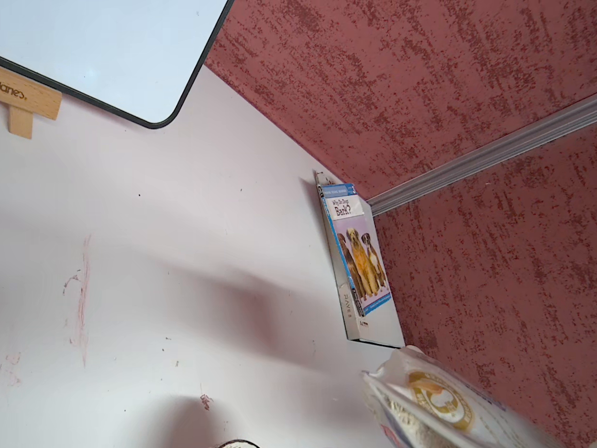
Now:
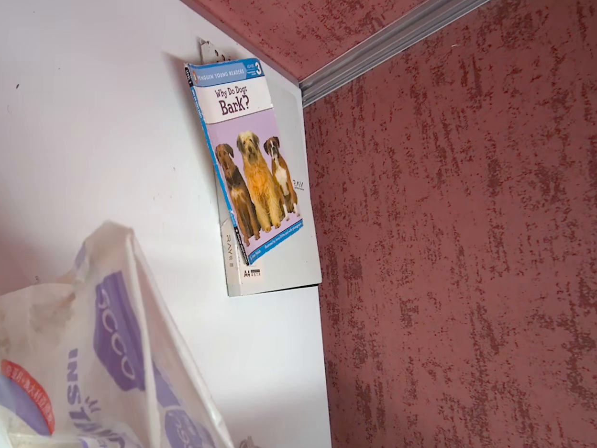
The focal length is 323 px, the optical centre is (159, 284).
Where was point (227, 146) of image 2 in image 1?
[342, 235]
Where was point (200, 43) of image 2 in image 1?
[316, 173]
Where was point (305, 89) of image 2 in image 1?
[372, 205]
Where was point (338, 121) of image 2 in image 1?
[400, 228]
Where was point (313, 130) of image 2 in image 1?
[379, 234]
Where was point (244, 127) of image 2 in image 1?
[349, 224]
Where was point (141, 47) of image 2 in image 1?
[288, 172]
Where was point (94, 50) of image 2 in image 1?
[269, 173]
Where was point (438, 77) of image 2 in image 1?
[479, 203]
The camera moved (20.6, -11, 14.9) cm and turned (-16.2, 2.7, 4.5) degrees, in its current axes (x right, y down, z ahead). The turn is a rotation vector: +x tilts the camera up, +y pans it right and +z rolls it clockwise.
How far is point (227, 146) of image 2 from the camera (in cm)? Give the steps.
In image 1: (342, 235)
Lens distortion: small, but non-square pixels can throw off triangulation
Estimated depth ≈ 40.2 cm
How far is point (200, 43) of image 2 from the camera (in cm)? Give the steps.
In image 1: (316, 173)
Lens distortion: small, but non-square pixels can throw off triangulation
Estimated depth ≈ 42.9 cm
